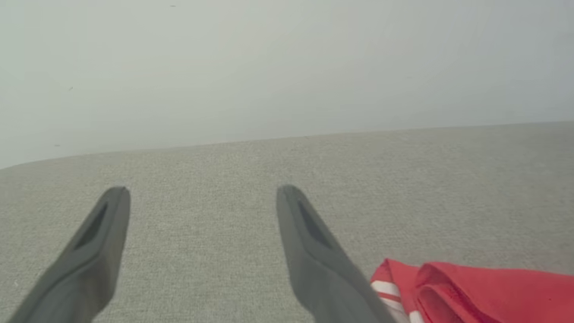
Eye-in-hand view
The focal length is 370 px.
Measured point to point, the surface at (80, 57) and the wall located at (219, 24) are two hundred fifty-four millimetres apart.
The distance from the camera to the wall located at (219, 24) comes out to six hundred twelve millimetres.
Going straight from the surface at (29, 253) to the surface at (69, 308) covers two hundred ninety-five millimetres.
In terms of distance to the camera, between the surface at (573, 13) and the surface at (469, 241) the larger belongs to the surface at (573, 13).
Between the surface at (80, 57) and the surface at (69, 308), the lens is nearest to the surface at (69, 308).
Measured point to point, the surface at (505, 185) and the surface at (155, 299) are three hundred twenty-five millimetres apart.
